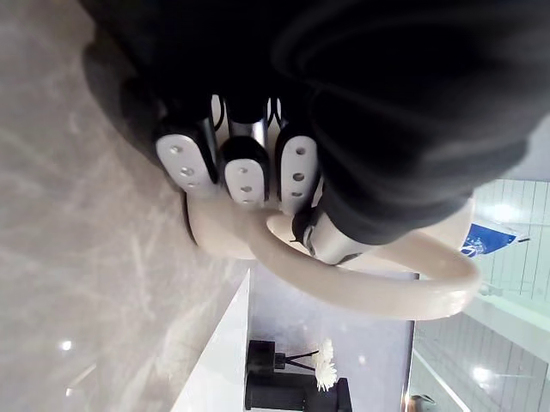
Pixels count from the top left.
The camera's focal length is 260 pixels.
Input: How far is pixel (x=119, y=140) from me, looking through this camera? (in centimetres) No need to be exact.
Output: About 8 cm
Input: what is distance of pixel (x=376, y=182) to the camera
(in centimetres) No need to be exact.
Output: About 6 cm
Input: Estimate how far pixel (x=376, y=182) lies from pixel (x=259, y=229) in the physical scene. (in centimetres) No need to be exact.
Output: About 8 cm
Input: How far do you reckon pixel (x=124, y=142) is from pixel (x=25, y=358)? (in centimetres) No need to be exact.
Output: About 6 cm
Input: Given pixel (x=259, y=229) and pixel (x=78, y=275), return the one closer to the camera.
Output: Pixel (x=78, y=275)
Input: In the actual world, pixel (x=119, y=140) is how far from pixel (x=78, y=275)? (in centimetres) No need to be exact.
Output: About 4 cm
